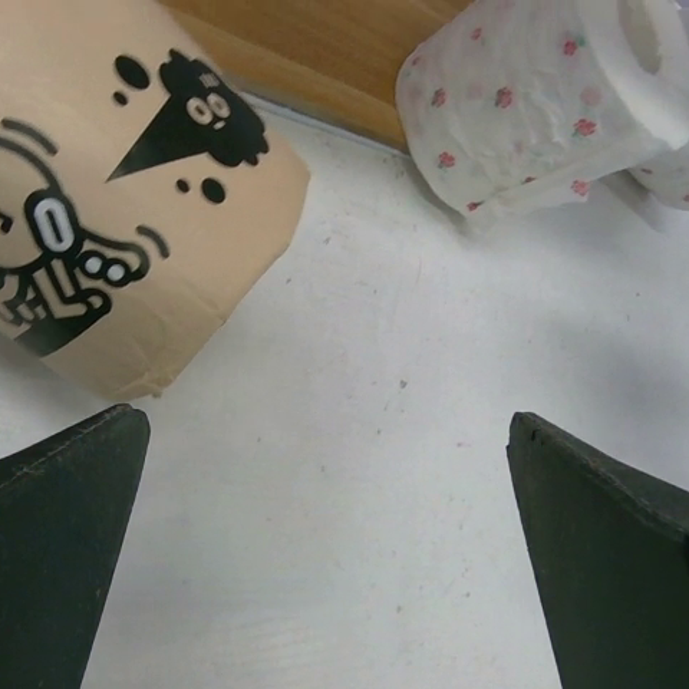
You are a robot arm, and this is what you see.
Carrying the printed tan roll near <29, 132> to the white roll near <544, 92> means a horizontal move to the right in the frame.
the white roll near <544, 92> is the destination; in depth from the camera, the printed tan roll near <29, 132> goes farther
